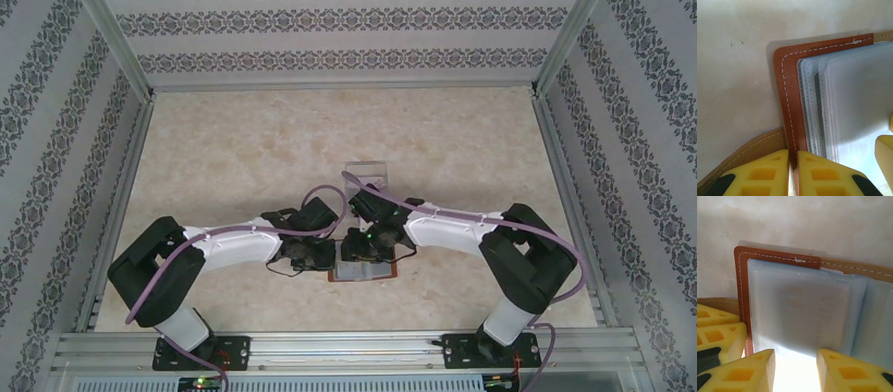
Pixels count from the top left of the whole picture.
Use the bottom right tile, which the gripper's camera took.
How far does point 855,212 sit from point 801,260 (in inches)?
1.34

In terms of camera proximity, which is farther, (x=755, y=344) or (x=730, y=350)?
(x=755, y=344)

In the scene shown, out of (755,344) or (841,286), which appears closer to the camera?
(841,286)

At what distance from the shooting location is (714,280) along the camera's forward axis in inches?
5.15

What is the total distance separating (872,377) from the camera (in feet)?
0.199

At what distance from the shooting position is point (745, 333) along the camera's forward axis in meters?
0.119

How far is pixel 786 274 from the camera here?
0.285ft

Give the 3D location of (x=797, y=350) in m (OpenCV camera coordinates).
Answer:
(0.002, 0.036, 0.101)

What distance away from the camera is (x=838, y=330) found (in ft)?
0.273

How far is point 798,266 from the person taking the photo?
89mm

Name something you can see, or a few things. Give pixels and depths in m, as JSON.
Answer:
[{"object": "grey-blue sleeves", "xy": [800, 298], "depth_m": 0.087}]

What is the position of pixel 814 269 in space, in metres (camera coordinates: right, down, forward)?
(0.010, -0.013, 0.084)

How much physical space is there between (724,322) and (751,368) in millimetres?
59

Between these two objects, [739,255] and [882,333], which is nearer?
[882,333]

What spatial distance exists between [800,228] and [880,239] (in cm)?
3.9

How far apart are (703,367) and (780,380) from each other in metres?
0.061

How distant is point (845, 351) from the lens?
88 mm

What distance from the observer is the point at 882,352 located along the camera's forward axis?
0.081m
